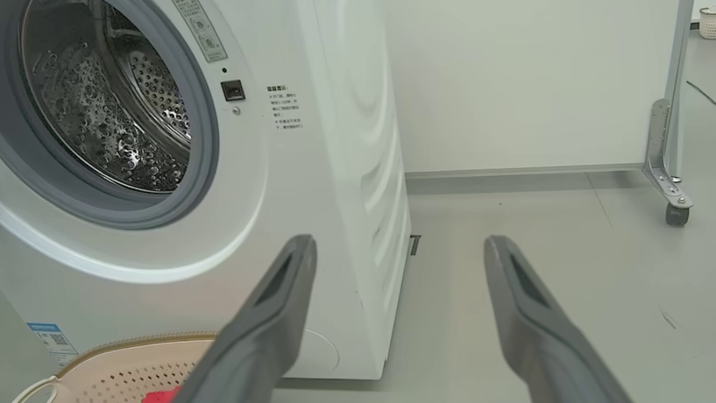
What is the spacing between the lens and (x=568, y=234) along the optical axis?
92.6 centimetres

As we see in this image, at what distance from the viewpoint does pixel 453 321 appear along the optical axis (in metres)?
0.750

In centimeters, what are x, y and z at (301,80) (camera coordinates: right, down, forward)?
(-5.5, -11.6, 43.3)

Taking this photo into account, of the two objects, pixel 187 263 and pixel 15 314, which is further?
pixel 15 314

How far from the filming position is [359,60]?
61.4cm

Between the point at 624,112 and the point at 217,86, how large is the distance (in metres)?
0.896

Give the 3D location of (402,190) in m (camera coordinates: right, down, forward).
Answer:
(0.092, -0.022, 0.928)

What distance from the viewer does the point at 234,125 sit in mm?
486

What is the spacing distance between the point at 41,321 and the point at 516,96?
102.3cm

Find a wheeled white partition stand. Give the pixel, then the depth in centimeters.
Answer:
[672, 158], 100.0 centimeters

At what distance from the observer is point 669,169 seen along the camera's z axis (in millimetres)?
1011

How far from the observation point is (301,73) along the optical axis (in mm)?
430

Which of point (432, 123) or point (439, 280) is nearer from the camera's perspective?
point (439, 280)

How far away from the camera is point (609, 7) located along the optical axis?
87.9 cm

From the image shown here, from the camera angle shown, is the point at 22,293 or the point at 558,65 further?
the point at 558,65

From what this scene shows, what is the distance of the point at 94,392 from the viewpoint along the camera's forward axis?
24.13 inches

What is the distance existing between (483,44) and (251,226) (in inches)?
27.79

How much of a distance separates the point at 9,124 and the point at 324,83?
0.422m
